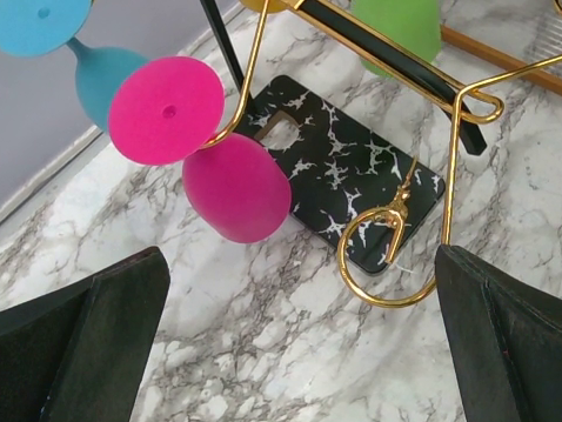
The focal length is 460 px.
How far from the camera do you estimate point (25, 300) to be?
0.57 metres

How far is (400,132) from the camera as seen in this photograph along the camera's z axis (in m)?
0.56

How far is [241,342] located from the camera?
1.671ft

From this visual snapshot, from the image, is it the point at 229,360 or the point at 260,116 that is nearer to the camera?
the point at 229,360

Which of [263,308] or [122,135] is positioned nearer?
[122,135]

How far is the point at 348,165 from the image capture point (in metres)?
0.54

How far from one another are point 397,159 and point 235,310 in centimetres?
25.3

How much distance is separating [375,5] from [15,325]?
1.178 feet

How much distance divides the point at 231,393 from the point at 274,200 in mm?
231

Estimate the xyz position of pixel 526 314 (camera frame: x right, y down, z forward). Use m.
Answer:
(0.047, 0.020, 0.085)

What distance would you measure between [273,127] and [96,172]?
0.24 m

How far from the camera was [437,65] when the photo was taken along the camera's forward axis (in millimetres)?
584

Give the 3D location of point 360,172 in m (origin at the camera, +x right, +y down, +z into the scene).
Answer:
(0.093, -0.045, 0.531)

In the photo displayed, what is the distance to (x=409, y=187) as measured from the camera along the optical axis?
1.685ft

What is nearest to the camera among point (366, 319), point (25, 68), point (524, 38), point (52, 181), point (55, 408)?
point (55, 408)

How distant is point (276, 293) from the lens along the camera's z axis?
52.1 centimetres

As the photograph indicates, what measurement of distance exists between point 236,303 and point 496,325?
44.5cm

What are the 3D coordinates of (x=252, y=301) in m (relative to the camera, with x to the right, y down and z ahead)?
(-0.031, 0.101, 0.523)

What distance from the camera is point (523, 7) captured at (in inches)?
23.24

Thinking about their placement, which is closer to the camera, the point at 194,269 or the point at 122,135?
the point at 122,135

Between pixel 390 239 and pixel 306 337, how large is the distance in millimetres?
140

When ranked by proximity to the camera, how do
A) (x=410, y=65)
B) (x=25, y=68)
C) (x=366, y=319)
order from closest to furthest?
(x=410, y=65)
(x=366, y=319)
(x=25, y=68)

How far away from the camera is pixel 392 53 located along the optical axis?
27.4 centimetres
